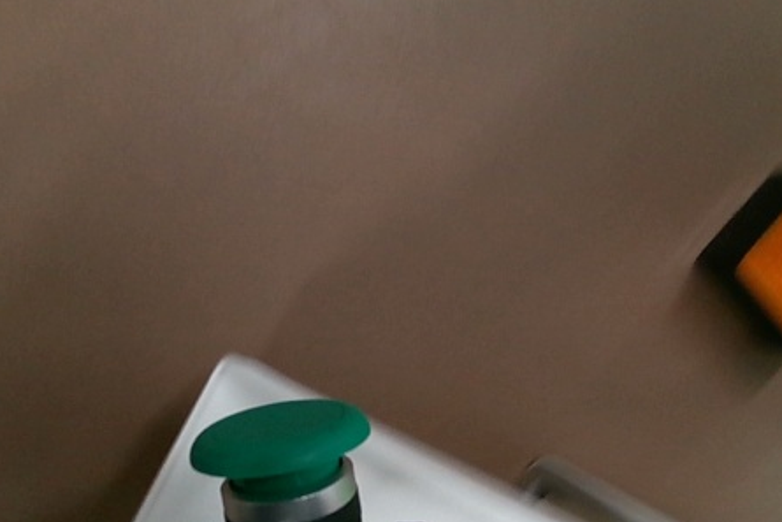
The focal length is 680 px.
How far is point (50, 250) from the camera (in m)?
0.30
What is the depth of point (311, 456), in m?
0.13
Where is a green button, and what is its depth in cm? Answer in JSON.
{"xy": [280, 450], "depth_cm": 13.4}
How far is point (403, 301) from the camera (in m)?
0.34
